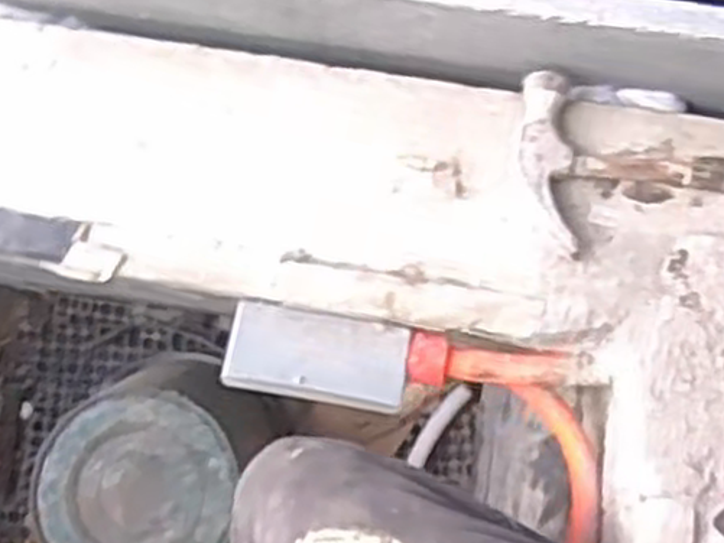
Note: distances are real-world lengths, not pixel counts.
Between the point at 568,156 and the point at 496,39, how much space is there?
8.5 centimetres

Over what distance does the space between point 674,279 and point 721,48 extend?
148mm

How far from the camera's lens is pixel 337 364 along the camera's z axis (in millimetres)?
683

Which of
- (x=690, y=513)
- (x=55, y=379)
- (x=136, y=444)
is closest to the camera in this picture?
(x=690, y=513)

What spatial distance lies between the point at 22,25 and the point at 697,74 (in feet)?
1.354

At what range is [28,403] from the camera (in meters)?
1.760

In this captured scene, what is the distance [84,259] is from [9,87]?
0.384ft

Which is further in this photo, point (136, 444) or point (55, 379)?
point (55, 379)

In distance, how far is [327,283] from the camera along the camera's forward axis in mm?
622

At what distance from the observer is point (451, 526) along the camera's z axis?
0.604 meters

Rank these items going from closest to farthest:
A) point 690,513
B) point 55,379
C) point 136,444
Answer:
point 690,513 → point 136,444 → point 55,379

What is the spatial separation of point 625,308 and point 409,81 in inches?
7.39

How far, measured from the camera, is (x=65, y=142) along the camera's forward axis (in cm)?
63.3

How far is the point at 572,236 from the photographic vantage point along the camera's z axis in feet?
1.983

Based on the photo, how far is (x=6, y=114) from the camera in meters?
0.635

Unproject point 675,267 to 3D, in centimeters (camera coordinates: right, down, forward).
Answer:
(18.6, -0.3, 61.6)

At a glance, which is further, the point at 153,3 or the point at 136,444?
the point at 136,444

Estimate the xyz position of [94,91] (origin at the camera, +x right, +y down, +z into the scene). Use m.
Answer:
(-0.163, -0.110, 0.634)

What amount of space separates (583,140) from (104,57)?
0.986 ft

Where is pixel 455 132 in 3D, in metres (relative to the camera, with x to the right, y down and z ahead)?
(0.057, -0.085, 0.625)

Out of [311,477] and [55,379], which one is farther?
[55,379]

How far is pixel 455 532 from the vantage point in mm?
601

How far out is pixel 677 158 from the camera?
0.625m
